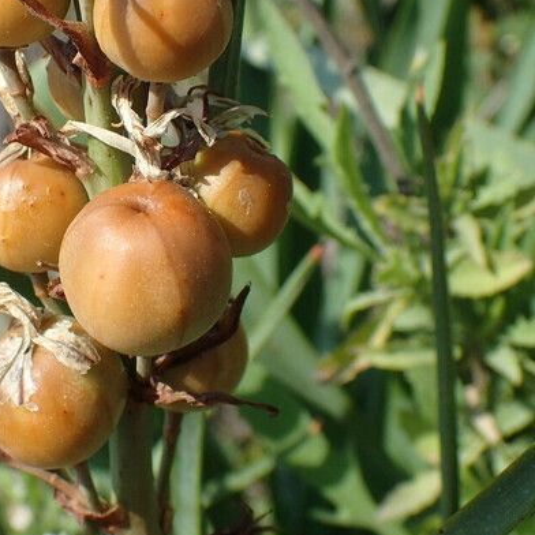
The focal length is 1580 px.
Judging by the image, how wide do you think the ripe seed capsule at column 145, row 268 is (cm)? Digits only.
1.1
Estimate how far from the lens the green stem at column 441, row 329 is. (Unit: cm) Digits only.
13.3
Can you tell how far the ripe seed capsule at column 145, row 268 is from the camera (cm)? Digits only.
10.0
